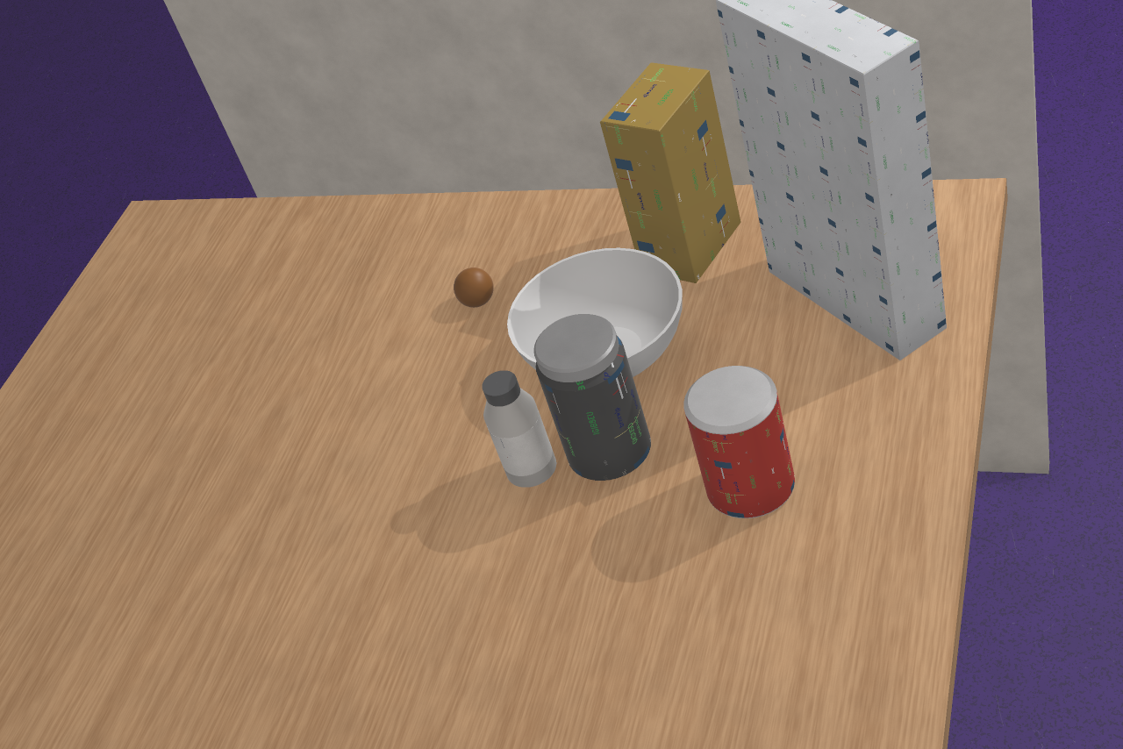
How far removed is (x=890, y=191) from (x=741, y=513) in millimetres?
284

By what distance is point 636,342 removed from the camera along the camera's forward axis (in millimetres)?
1432

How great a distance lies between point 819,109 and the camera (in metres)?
1.219

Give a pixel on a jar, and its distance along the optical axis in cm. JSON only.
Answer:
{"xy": [592, 396], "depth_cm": 124.5}

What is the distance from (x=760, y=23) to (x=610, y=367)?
30.0cm

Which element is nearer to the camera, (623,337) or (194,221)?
(623,337)

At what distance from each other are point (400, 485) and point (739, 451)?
1.117 feet

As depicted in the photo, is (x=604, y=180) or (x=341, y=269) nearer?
(x=341, y=269)

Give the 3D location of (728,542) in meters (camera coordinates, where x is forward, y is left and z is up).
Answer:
(1.240, -0.135, -0.136)

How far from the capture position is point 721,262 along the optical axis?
1490 millimetres

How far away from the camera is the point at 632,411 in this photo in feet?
4.206

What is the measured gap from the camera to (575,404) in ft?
4.106

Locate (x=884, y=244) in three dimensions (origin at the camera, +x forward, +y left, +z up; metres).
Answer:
(1.249, -0.263, 0.106)

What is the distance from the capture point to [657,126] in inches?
53.55

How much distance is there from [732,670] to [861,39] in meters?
0.489

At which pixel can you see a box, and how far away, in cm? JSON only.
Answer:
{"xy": [840, 162], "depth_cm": 123.7}

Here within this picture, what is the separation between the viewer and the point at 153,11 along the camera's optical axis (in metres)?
3.773

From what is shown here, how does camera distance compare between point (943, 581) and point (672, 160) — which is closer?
point (943, 581)

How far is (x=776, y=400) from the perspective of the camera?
1.192 metres
